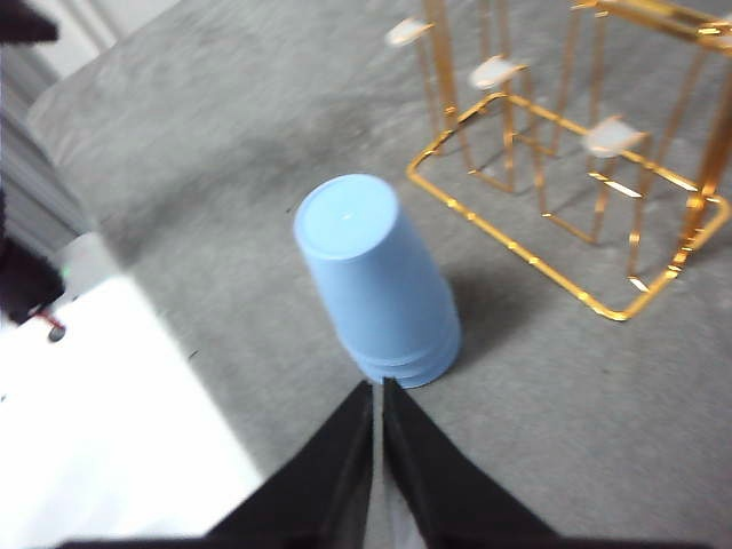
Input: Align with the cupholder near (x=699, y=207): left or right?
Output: Right
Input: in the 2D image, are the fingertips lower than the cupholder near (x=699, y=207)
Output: Yes
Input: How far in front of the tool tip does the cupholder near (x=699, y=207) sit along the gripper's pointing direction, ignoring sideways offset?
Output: Approximately 20.4cm
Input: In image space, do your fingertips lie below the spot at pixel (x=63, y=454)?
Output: No
